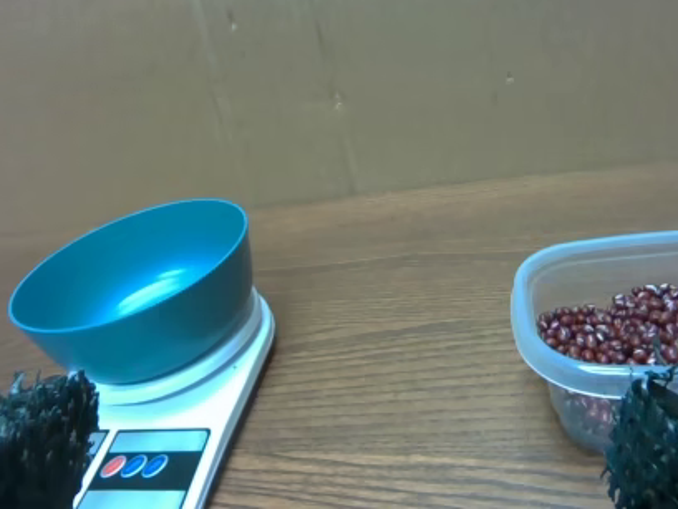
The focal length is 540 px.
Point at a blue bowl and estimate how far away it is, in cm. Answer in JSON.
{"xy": [135, 267], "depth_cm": 45.0}
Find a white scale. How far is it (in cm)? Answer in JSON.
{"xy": [159, 445], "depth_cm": 32.5}
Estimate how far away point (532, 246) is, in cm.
47.3
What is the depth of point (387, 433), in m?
0.32
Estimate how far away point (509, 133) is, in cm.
59.1
